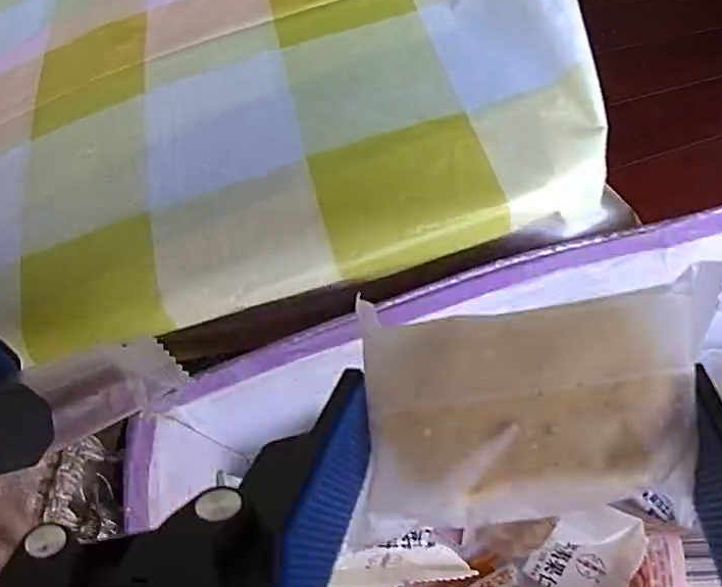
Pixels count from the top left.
> Who's farther from the camera here, the spot at (281,388) or the spot at (650,142)?
The spot at (650,142).
> What's the distance to the spot at (656,534) from the camera position? Roughly is fine. Spell it out.
Nine inches.
> Under 20 inches from the camera, the spot at (374,182)?
Yep.
> In this picture, how far from the camera is the spot at (645,528)? Roughly is fine. Spell it out.
Eight inches.
> I'd like the distance from the camera to the spot at (577,573). Roughly is fine. Spell it out.
Nine inches.
> does the spot at (566,211) sit further than 20 inches away from the lens
Nope.
> Estimate the distance that separates the spot at (281,388) and the spot at (374,182). Roughly is fine. Spell it out.
Three inches.
